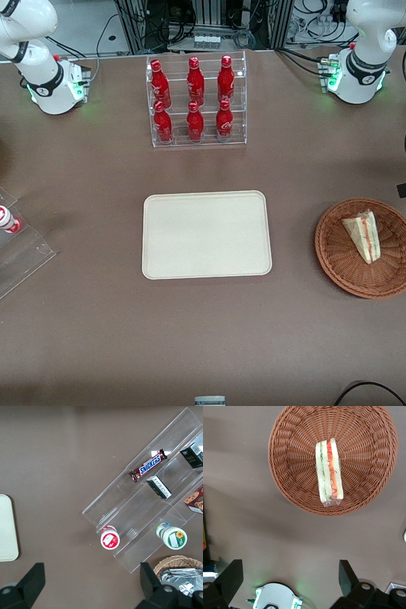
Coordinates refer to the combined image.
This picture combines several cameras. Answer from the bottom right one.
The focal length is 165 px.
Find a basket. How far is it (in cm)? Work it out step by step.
Location: (291, 440)
Endpoints: (268, 460), (395, 460)
Apparent size = 395 - 268 = 127 px
Physical size ≈ 28.9 cm
Distance from the camera = focal length · physical size / apparent size = 165 · 28.9 / 127 = 37.5 cm
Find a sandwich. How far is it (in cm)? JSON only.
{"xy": [328, 474], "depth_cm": 35.6}
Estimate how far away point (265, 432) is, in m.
0.42
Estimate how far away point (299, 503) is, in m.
0.44
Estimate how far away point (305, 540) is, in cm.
55.8
